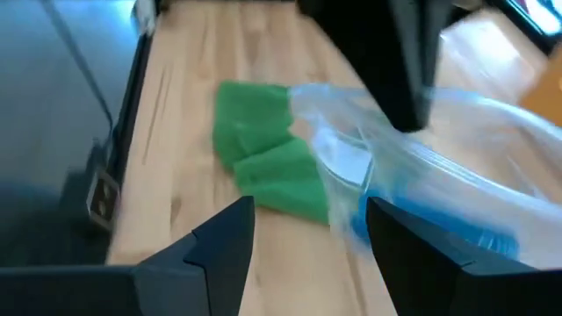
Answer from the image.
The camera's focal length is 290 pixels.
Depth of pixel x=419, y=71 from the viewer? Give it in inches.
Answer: Pixel x=419, y=71 sits about 4.4 in away.
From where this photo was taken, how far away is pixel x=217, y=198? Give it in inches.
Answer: About 12.1 in from the camera.
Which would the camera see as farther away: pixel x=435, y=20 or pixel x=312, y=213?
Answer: Pixel x=312, y=213 is deeper.
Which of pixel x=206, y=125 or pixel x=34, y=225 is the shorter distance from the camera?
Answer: Pixel x=34, y=225 is closer to the camera.
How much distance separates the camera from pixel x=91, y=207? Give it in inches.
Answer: Roughly 9.4 in.
